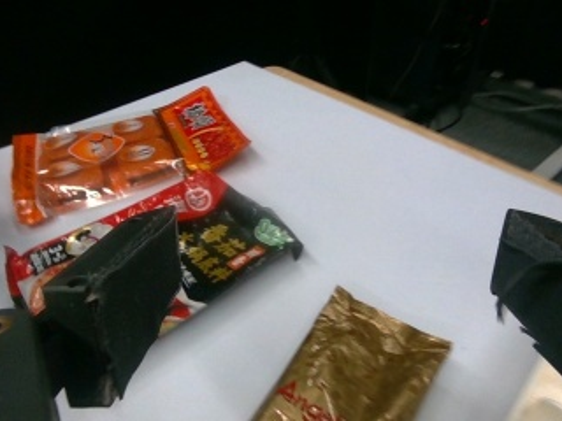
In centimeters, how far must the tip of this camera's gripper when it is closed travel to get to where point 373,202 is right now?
30.1

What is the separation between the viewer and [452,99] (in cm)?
172.9

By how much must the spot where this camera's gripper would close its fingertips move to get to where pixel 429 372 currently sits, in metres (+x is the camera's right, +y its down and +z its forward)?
(0.081, 0.097, 0.126)

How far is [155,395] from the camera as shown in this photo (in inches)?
10.42

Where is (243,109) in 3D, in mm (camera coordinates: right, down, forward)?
(-55, -149, 564)

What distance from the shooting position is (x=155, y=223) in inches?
3.32

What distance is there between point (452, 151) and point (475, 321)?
0.242 meters

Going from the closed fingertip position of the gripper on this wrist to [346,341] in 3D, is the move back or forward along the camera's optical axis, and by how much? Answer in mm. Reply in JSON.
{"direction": "forward", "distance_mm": 151}

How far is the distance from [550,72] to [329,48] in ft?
3.763

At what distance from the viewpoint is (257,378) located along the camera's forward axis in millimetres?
270

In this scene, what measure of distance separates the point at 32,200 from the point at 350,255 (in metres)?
0.326

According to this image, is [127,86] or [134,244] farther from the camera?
[127,86]

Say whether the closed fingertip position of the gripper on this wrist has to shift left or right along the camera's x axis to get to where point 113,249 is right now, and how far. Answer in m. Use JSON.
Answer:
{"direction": "left", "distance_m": 0.046}

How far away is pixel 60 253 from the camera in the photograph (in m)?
0.328

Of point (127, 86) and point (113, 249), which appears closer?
point (113, 249)

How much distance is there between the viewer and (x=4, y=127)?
1045mm

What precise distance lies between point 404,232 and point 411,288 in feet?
0.221

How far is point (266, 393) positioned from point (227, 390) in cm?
2.7

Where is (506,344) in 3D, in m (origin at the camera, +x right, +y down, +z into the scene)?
(0.169, 0.100, 0.277)

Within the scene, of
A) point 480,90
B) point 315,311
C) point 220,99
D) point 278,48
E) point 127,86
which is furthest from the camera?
point 480,90

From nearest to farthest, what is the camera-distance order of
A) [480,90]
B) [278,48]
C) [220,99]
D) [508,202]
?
[508,202]
[220,99]
[278,48]
[480,90]

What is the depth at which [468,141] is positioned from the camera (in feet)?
5.289

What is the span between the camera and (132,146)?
0.464 meters

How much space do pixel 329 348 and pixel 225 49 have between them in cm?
138.5

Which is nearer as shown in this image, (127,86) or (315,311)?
(315,311)

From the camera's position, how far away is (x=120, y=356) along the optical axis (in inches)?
2.73

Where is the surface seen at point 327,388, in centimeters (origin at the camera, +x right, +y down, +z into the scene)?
(2.9, 11.0, 23.5)
